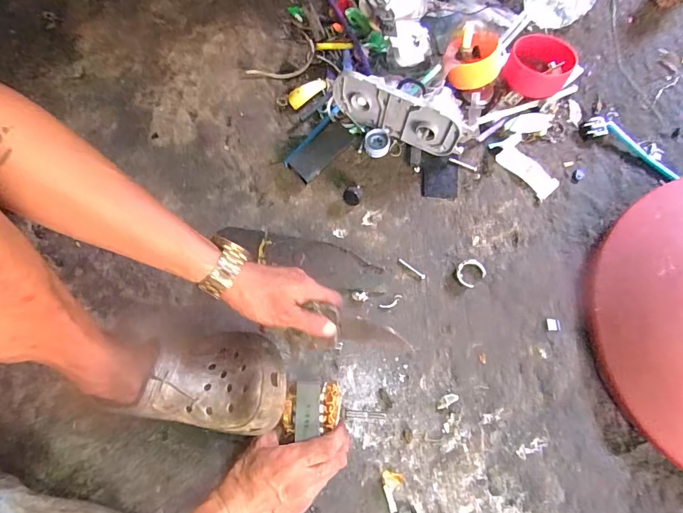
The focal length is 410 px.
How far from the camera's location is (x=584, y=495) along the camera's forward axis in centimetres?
46.7

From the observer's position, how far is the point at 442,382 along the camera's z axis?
20.52 inches

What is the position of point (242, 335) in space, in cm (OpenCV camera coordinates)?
(-11.7, 9.4, 48.6)

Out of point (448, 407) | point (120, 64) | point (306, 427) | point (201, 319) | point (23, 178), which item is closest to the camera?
point (23, 178)

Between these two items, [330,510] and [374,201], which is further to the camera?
[374,201]

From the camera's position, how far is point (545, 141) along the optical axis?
58.6 cm

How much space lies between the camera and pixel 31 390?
21.26 inches

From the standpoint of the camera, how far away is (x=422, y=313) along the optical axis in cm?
54.8

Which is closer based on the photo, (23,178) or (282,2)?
(23,178)

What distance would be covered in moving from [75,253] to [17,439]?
0.811ft

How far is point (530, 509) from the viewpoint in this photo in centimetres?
46.8

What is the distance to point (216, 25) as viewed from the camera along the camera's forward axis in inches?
26.90

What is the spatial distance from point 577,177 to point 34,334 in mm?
641

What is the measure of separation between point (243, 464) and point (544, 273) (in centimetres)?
43.4

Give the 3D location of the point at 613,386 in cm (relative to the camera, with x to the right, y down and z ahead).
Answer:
(32.8, 15.6, 49.5)

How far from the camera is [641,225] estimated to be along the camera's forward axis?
0.51 meters

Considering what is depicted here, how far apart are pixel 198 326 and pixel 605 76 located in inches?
26.96

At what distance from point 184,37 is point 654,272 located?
29.87 inches

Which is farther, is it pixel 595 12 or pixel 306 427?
pixel 595 12

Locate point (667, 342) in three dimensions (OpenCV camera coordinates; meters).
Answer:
(0.370, 0.097, 0.466)

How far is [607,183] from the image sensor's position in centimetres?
56.9

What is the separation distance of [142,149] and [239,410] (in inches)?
17.19

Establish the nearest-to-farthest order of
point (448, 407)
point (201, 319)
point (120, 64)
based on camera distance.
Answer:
1. point (448, 407)
2. point (201, 319)
3. point (120, 64)
